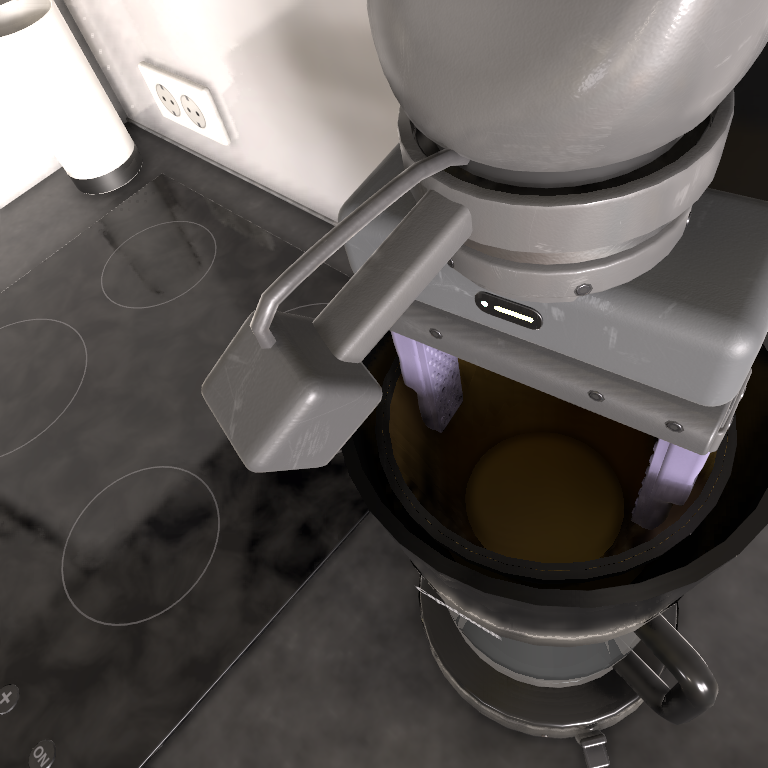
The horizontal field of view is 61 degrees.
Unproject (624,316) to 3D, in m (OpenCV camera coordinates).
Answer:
(0.054, -0.015, 0.145)

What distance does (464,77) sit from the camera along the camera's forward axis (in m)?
0.113

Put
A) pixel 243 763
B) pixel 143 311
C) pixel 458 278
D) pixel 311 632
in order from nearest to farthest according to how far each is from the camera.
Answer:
pixel 458 278 → pixel 243 763 → pixel 311 632 → pixel 143 311

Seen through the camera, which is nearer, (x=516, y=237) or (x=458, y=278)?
(x=516, y=237)

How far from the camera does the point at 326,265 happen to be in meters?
0.727

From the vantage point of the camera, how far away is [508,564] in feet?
0.701

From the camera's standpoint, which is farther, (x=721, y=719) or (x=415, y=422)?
(x=721, y=719)

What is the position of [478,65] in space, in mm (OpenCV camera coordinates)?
(16, -55, 111)

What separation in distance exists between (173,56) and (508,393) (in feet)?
2.174

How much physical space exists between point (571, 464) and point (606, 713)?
0.613 feet

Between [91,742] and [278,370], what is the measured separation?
49.4 cm

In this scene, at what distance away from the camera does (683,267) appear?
0.476 feet

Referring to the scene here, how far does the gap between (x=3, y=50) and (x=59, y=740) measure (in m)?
0.716

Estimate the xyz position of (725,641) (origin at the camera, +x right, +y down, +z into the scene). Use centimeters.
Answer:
(23.7, 17.9, 44.9)

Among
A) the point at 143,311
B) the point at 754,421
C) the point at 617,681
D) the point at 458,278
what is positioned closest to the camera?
the point at 458,278

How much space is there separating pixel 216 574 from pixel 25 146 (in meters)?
0.713

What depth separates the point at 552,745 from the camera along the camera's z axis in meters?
0.432

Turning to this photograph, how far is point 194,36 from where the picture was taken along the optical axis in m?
0.692

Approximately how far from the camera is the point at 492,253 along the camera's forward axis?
141 millimetres

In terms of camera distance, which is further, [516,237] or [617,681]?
[617,681]

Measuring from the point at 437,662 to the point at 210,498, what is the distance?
25.1cm

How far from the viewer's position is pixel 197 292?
0.739 metres

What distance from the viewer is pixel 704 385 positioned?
0.146m
